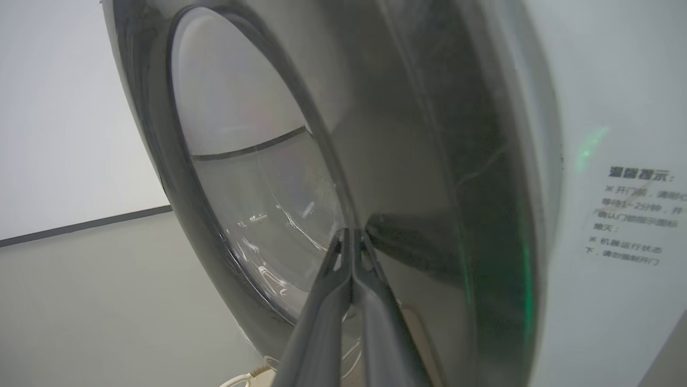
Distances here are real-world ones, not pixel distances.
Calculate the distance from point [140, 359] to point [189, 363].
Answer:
13.9 centimeters or so.
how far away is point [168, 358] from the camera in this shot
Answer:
Approximately 59.3 centimeters.
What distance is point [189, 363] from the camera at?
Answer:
It's 57.7 centimeters away.
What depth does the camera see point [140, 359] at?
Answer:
The camera is 59.9 centimeters from point [140, 359].
